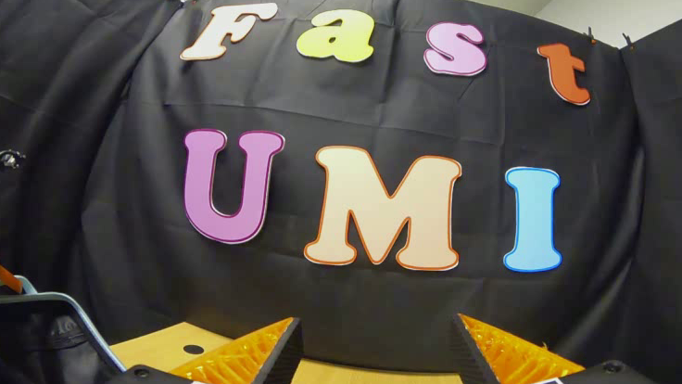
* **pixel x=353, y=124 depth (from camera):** 739 mm.
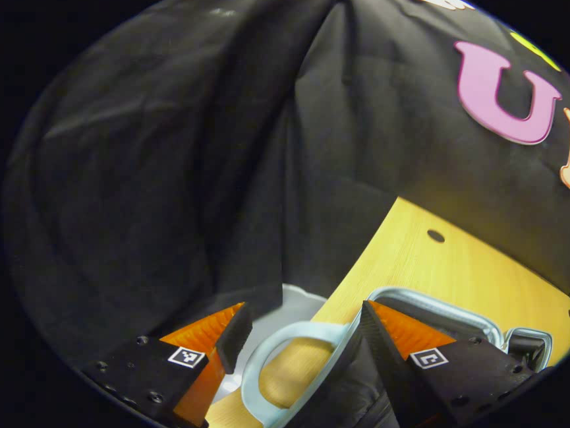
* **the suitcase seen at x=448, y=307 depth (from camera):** 162 mm.
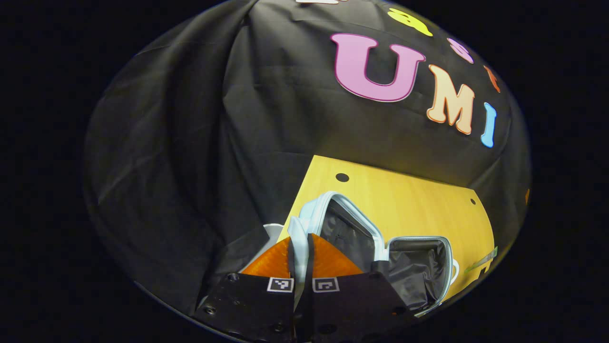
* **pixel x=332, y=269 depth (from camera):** 80 mm.
